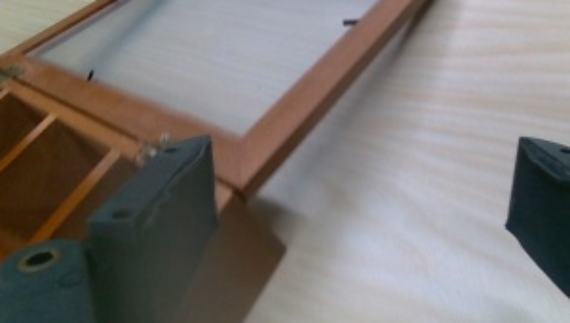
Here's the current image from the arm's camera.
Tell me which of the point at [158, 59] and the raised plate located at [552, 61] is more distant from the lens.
no raised plate in view

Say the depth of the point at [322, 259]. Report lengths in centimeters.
17.4 cm

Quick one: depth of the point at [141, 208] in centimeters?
7.1 cm

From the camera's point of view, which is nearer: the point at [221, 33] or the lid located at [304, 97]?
the lid located at [304, 97]

